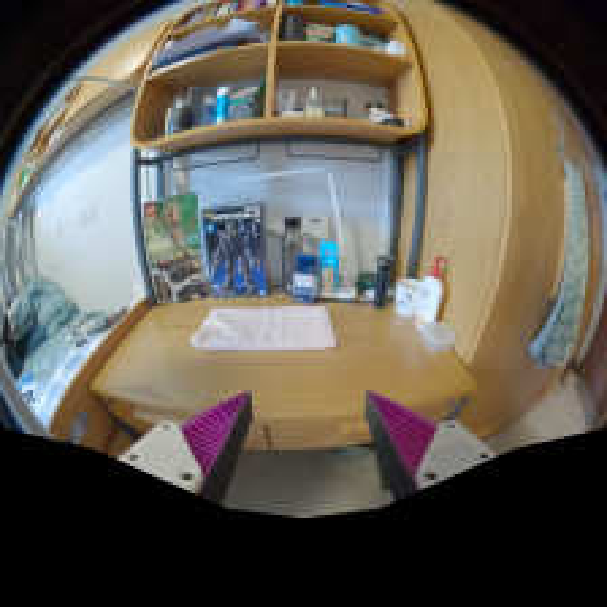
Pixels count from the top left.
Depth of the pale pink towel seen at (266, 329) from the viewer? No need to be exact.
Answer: Around 60 cm.
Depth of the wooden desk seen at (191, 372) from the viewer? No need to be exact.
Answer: Around 46 cm.
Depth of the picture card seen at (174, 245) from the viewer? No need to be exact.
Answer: Around 68 cm.
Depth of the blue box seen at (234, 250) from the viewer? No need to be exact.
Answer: Around 71 cm.
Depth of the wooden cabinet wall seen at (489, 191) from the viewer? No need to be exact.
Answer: Around 33 cm.
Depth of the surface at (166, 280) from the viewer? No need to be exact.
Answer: Around 72 cm.
